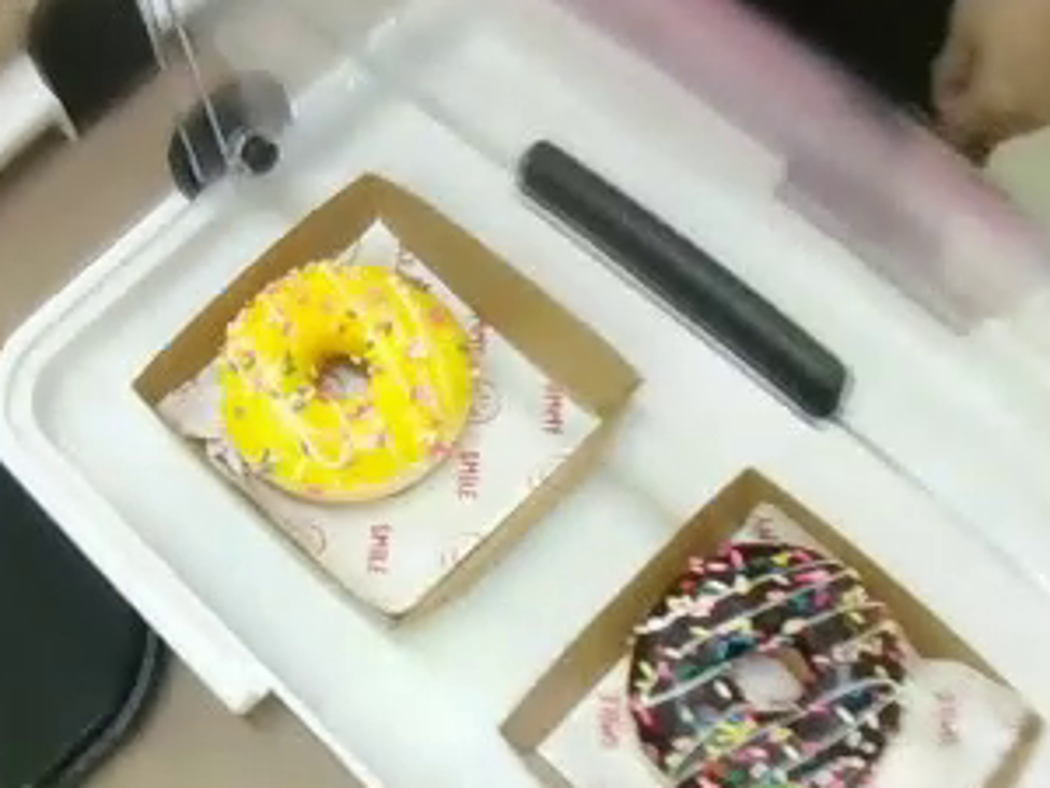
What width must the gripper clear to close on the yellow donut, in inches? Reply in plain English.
To grasp the yellow donut, the gripper must open about 3.5 in.
